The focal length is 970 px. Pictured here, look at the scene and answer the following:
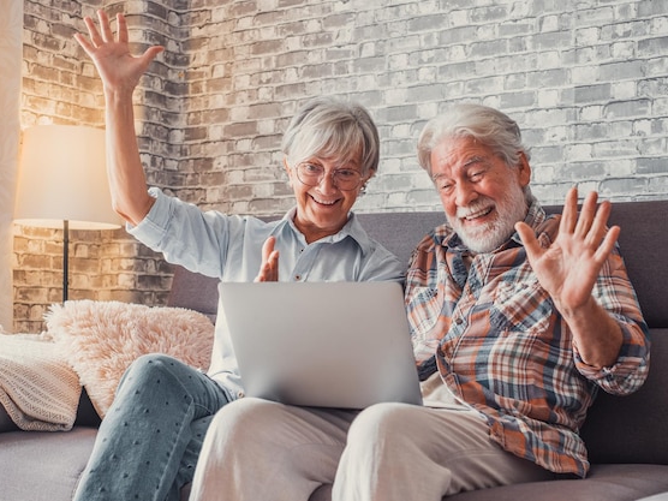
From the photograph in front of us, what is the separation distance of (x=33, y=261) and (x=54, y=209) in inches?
18.8

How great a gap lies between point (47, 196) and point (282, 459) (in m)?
2.06

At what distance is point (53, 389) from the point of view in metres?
2.26

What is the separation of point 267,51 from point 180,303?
4.75 ft

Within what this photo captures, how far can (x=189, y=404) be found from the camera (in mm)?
1849

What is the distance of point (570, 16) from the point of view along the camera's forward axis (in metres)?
3.33

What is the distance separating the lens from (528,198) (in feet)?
7.12

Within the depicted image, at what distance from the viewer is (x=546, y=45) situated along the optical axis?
133 inches

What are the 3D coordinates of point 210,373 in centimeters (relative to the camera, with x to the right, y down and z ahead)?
(-28, 28, 219)

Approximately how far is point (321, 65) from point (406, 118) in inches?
17.5

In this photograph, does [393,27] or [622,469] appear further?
[393,27]

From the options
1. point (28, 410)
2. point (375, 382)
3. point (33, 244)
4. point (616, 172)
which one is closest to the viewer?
point (375, 382)

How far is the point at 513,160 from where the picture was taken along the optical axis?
215 cm

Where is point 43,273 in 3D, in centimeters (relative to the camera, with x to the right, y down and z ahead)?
(-116, 9, 387)

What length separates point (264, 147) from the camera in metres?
3.94

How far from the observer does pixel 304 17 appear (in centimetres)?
386

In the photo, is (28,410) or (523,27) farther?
(523,27)

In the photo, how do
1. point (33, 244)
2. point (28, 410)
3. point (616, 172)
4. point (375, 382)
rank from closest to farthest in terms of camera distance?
point (375, 382), point (28, 410), point (616, 172), point (33, 244)

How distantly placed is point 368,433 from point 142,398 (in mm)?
465

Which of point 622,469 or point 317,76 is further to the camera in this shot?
point 317,76

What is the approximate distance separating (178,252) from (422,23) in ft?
5.61

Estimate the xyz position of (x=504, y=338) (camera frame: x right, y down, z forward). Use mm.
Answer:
(332, 171, 1901)

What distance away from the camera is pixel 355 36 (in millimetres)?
3730
